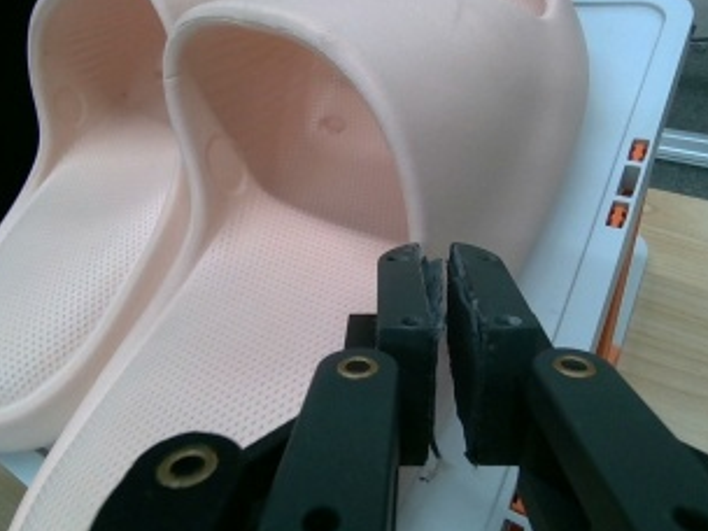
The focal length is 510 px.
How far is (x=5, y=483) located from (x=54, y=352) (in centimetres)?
31.9

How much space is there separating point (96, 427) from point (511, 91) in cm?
14.2

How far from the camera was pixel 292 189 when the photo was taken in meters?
0.171

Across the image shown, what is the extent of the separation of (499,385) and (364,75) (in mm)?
61

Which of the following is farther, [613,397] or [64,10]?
[64,10]

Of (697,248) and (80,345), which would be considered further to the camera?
(697,248)

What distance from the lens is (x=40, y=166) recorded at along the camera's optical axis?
22.0cm

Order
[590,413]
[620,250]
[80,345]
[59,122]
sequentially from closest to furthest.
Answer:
1. [590,413]
2. [620,250]
3. [80,345]
4. [59,122]

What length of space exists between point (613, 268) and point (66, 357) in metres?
0.164

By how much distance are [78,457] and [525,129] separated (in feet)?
0.487

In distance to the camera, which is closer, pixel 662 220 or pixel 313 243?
pixel 313 243

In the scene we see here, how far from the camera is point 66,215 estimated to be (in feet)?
0.648

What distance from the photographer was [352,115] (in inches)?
6.97

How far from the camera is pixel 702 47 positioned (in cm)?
122.4

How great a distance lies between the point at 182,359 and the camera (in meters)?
0.143

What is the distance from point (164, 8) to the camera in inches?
6.23

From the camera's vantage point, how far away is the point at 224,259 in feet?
0.524

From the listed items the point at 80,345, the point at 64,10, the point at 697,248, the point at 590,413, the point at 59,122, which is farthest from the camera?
the point at 697,248

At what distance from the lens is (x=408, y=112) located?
0.320 ft

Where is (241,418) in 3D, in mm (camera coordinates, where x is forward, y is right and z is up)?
(119, -26, -35)

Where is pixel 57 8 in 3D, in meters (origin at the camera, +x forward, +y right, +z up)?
(0.191, -0.107, 0.094)

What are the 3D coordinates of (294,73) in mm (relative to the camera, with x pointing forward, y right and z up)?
(174, -20, 66)

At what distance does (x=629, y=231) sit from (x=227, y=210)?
0.125 m
